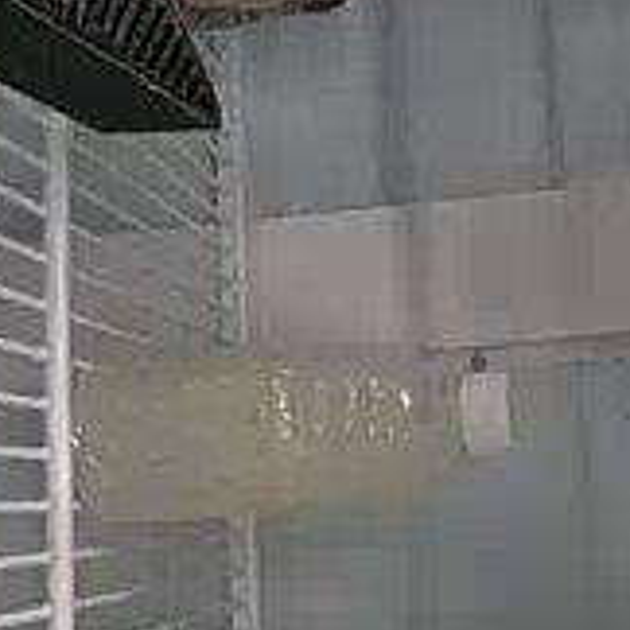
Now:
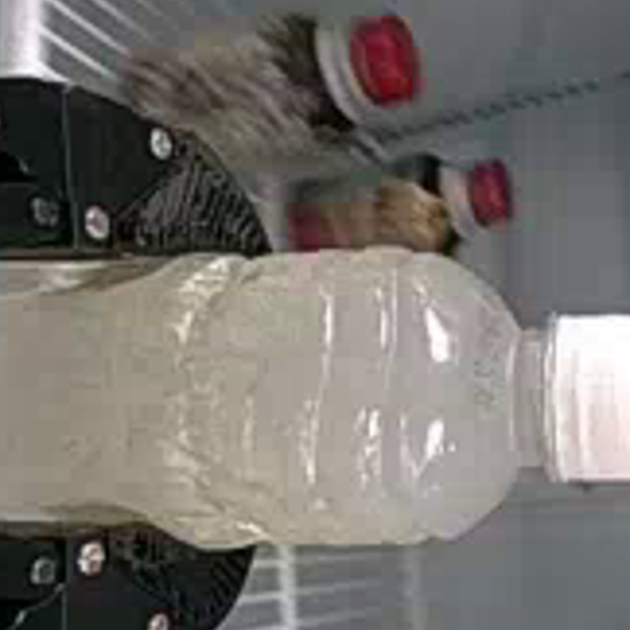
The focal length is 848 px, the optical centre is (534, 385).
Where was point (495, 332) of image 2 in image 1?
moved
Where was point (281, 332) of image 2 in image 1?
moved
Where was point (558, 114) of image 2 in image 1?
out of view
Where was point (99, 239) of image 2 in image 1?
moved
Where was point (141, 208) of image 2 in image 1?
moved
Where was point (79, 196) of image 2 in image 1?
moved
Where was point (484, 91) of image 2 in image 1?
out of view
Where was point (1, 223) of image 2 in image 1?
moved
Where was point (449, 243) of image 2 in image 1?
out of view
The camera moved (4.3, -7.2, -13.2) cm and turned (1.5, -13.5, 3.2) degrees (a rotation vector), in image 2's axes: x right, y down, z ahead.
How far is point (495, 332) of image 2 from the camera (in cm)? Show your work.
Same point in image 1: it moved, so can't triangulate
Estimated depth: about 15.2 cm
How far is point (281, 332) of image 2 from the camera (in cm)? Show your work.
Same point in image 1: it moved, so can't triangulate
Estimated depth: about 14.4 cm
